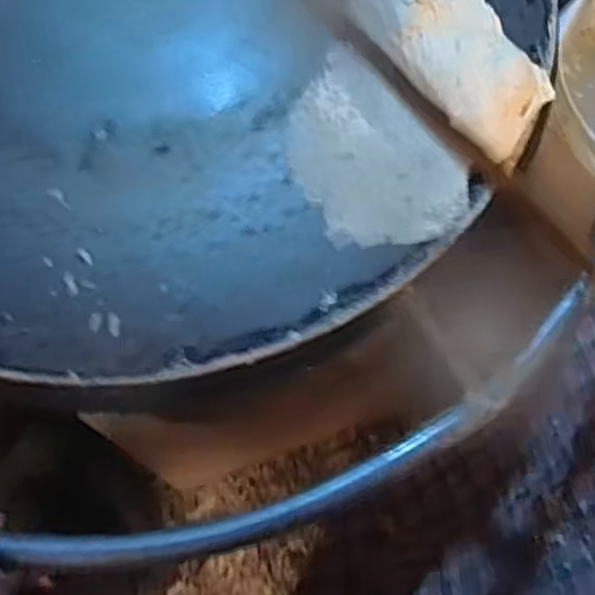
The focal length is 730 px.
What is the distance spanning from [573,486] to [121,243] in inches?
14.26

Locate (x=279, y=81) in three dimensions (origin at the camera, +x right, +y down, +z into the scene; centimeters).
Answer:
(-1.4, -16.0, 52.1)

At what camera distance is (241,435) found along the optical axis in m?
1.30

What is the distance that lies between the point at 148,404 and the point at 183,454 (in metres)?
0.11

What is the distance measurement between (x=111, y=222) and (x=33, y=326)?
0.08 metres

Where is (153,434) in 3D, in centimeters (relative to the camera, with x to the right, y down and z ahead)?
(-22.7, 20.3, 123.3)

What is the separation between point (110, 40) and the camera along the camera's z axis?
541 millimetres

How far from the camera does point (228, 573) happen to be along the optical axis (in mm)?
1275

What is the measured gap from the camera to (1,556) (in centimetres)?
46.3

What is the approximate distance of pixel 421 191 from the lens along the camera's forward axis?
494 millimetres

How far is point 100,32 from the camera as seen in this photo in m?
0.54

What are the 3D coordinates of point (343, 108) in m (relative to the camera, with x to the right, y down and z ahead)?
(0.033, -0.137, 0.512)

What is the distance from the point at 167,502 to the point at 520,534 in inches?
31.40

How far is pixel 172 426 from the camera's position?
124.7 cm

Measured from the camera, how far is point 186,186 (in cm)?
50.3

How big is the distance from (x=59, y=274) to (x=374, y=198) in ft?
0.70

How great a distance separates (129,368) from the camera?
18.58 inches

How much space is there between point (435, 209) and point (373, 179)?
47 mm
